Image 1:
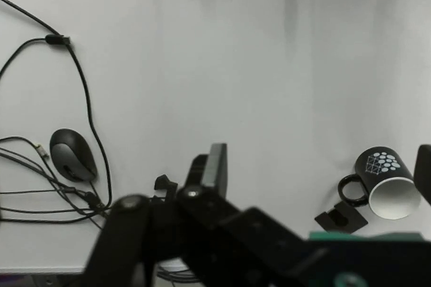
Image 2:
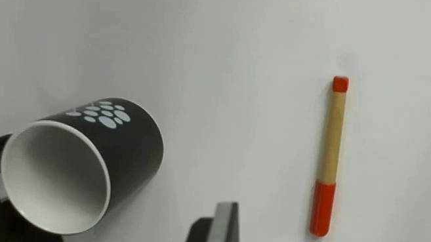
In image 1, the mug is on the right.
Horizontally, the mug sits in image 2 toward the left.
